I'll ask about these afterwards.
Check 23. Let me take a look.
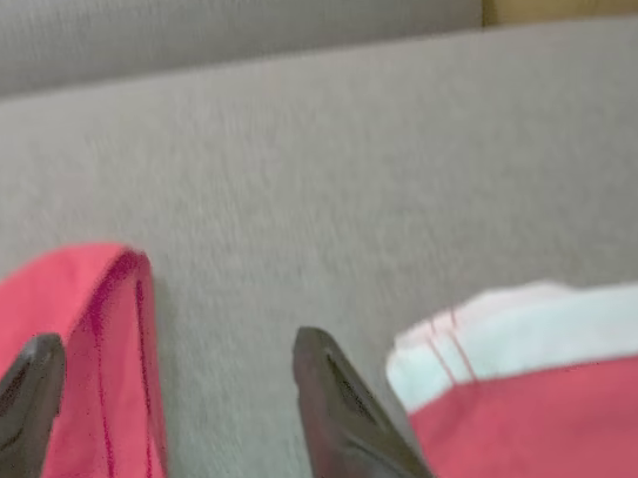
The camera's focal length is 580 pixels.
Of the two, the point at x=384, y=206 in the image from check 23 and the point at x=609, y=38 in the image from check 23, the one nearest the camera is the point at x=384, y=206 in the image from check 23.
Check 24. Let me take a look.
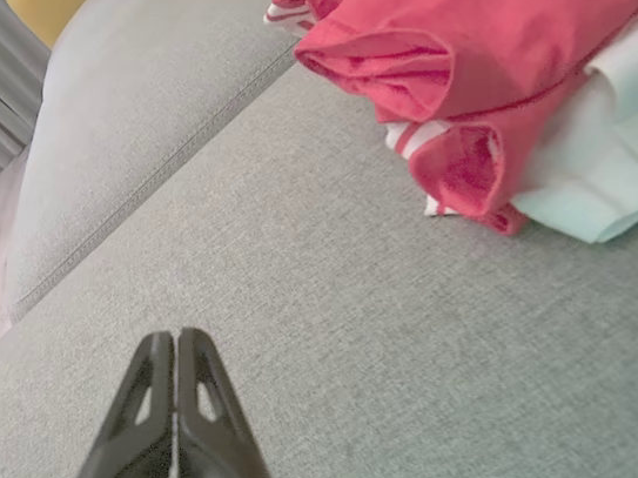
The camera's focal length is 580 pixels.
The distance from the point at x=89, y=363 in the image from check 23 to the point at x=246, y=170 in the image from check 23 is 0.104 meters.
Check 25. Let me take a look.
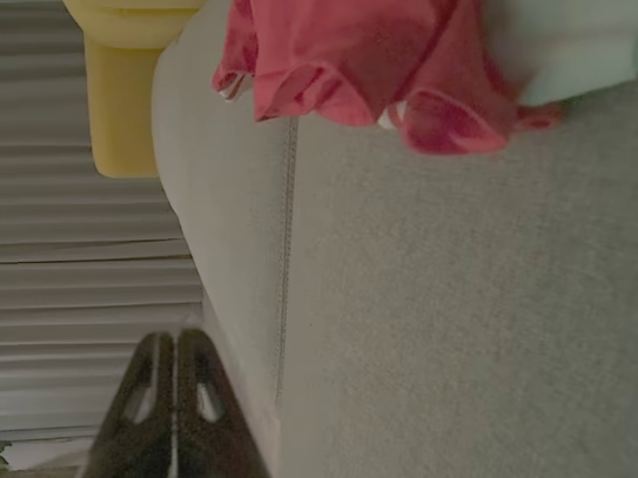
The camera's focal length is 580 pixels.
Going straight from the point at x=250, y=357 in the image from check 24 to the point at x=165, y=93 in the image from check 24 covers 0.484 meters.
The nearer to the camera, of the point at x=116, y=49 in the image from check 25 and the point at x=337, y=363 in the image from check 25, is the point at x=337, y=363 in the image from check 25.
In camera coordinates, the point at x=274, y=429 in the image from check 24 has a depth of 0.186 meters.
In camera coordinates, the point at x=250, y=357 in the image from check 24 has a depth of 0.213 meters.
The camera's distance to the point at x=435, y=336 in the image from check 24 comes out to 0.181 meters.
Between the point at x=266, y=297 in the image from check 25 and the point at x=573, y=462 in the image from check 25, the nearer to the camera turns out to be the point at x=573, y=462 in the image from check 25.
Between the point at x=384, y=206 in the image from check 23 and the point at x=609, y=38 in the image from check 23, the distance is 0.164 meters.
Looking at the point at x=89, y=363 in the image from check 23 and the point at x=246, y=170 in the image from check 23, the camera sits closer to the point at x=89, y=363 in the image from check 23.
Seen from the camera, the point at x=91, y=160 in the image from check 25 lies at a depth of 3.454 meters.
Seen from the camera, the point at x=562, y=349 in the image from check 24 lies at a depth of 0.162 meters.
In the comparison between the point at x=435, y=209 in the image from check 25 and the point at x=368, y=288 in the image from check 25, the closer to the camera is the point at x=435, y=209 in the image from check 25.
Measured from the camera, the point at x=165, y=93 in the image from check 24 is 0.629 meters away.
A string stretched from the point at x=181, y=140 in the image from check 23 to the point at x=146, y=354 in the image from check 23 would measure 0.109 meters.
